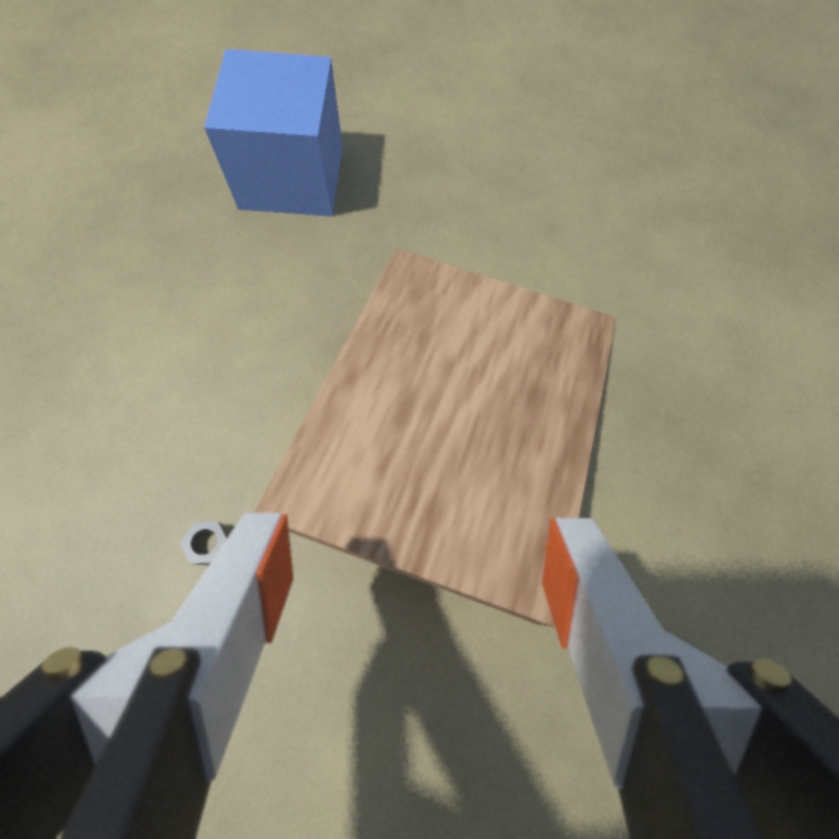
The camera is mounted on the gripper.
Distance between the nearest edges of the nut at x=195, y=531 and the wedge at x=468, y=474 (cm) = 1.3
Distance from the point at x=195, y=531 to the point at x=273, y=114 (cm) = 14.6
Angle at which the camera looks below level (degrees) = 70
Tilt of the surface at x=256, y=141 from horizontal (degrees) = 90
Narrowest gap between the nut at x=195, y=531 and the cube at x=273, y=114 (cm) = 13.0
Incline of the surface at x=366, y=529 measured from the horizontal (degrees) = 10
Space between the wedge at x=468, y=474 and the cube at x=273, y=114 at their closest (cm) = 3.1
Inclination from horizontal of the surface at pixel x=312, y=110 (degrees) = 1
